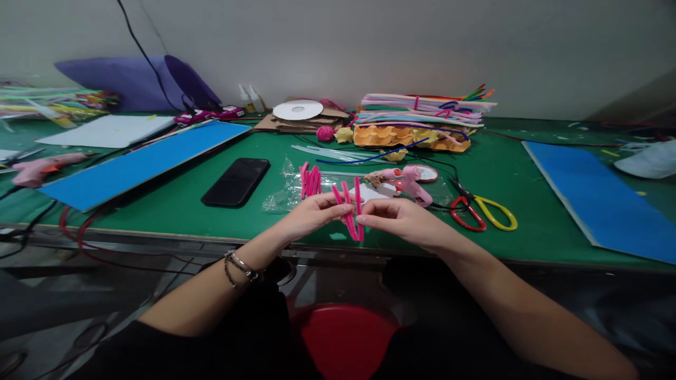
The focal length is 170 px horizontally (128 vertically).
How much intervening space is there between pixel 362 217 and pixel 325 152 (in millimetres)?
295

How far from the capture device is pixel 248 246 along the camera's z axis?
20.6cm

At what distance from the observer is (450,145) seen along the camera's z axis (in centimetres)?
43.1

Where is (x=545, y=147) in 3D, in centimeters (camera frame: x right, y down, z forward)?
(59.6, -15.6, 46.9)

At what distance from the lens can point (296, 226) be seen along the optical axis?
0.669ft

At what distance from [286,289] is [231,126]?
0.955 metres

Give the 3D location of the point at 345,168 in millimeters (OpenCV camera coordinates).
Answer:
(30, -65, 397)

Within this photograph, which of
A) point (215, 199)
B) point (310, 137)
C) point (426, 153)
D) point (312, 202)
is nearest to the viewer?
point (312, 202)

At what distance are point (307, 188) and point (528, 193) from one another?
0.459 meters

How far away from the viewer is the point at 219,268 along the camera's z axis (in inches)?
7.48

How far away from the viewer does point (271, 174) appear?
373 millimetres

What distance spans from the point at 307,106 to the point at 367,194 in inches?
16.37

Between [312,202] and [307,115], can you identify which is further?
[307,115]

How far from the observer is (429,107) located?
43.5cm

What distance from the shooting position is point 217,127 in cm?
50.0

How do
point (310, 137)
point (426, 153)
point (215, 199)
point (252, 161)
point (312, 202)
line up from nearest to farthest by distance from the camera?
1. point (312, 202)
2. point (215, 199)
3. point (252, 161)
4. point (426, 153)
5. point (310, 137)

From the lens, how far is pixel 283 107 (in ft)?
1.676

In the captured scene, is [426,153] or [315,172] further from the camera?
[426,153]

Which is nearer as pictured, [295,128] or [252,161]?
[252,161]

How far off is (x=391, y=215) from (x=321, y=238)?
123 millimetres

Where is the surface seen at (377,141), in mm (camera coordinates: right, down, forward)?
(120, -169, 447)

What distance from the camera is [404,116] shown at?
1.456ft

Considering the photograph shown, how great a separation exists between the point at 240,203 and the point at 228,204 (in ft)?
0.064
